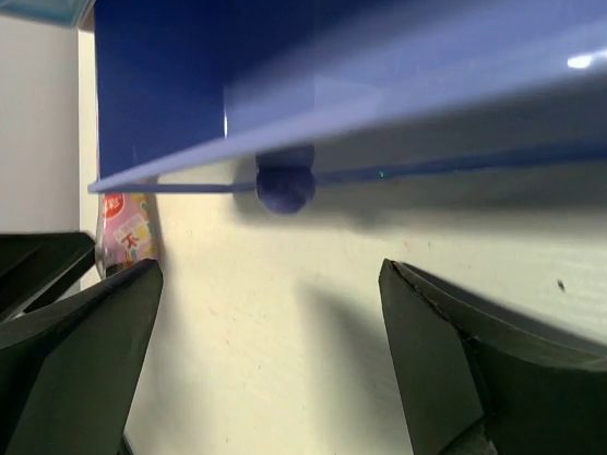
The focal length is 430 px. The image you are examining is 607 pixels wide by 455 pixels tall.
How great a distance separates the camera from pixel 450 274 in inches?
5.23

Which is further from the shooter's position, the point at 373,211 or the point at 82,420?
the point at 373,211

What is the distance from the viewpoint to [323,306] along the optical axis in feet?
0.60

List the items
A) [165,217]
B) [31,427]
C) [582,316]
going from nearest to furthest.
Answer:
[31,427]
[582,316]
[165,217]

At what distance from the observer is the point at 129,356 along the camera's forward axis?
118 mm

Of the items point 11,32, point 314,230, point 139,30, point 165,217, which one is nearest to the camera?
point 314,230

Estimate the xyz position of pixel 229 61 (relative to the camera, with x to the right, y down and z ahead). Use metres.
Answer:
(-0.042, -0.094, 0.239)

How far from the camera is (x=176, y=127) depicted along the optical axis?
227mm

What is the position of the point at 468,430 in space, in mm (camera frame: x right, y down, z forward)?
(31, 38, 80)

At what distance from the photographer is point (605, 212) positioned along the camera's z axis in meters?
0.10

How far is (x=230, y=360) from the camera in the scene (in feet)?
0.84

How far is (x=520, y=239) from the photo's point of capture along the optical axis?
11.5 cm

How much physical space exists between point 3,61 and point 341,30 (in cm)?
73.1

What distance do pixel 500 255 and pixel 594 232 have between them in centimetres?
2.4

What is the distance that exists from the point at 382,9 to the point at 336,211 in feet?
0.25

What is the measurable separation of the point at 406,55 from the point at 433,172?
0.138ft

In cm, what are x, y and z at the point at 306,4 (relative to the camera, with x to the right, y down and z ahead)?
(0.1, -9.7, 18.4)

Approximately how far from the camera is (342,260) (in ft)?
0.57

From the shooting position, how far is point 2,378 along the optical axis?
65mm

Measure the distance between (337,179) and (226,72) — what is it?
11.5cm

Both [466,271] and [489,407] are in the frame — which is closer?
[489,407]

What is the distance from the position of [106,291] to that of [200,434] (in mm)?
233
